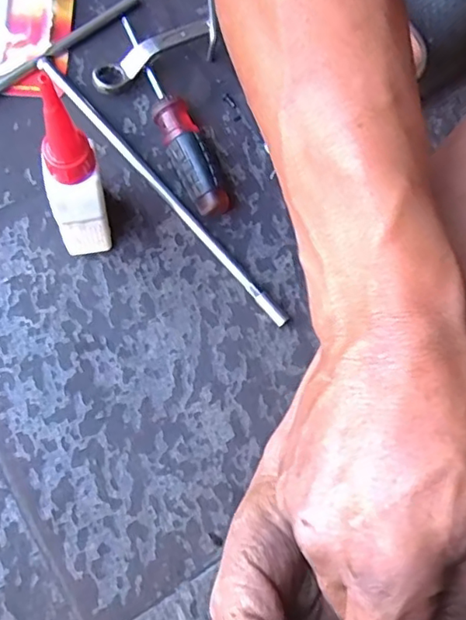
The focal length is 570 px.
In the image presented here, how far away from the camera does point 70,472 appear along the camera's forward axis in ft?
1.310

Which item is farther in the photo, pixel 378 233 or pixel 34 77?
pixel 34 77

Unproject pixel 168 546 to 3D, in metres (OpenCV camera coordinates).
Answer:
(-0.045, 0.161, 0.402)

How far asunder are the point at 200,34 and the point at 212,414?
0.302 meters

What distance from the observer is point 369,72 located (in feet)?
0.681

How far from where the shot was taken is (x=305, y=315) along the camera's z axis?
441 mm

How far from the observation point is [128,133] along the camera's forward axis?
450 millimetres

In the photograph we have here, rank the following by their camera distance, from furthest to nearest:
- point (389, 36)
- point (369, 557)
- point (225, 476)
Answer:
point (225, 476)
point (389, 36)
point (369, 557)

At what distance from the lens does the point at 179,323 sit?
1.407 ft

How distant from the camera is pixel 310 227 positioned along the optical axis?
0.228 metres

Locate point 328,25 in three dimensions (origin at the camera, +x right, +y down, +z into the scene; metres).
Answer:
(0.035, -0.103, 0.203)

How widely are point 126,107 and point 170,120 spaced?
4.9 cm

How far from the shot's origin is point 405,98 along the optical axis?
0.211 metres

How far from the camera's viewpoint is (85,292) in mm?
422

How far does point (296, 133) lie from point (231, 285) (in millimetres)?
228

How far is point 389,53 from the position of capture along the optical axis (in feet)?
0.681

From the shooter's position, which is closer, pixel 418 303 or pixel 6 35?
pixel 418 303

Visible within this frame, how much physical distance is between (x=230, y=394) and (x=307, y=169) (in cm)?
23.8

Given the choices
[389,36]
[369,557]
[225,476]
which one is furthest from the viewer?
[225,476]

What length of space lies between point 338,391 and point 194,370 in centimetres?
22.0

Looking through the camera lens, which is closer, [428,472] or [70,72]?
[428,472]

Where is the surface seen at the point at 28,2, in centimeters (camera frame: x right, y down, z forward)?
(-17.0, -25.6, 44.3)

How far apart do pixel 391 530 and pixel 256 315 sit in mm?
262
